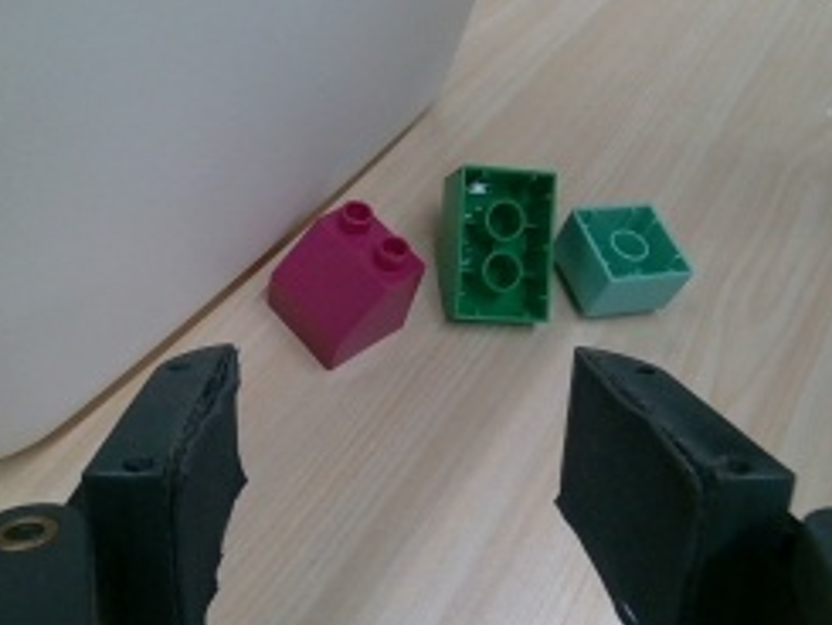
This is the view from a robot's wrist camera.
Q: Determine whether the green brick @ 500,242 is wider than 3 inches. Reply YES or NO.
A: NO.
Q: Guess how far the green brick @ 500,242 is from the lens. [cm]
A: Approx. 23.7 centimetres.
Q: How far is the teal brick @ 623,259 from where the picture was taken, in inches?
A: Approx. 9.4 inches.
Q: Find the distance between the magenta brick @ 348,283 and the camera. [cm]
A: Approx. 21.0 centimetres.
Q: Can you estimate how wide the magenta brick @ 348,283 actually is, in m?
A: Approx. 0.041 metres.
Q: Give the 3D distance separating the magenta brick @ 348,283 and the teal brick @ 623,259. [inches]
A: Approx. 3.7 inches.
